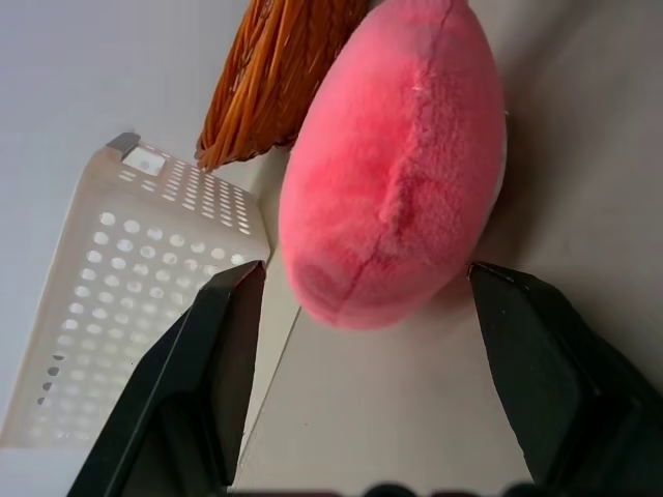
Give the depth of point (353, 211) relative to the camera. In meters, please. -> 0.085 meters
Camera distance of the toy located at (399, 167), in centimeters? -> 8.2 centimeters
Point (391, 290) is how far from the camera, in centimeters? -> 9.1 centimeters
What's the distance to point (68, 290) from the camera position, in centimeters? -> 28.9 centimeters
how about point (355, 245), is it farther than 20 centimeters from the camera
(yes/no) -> No
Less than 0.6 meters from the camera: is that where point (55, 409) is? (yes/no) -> Yes
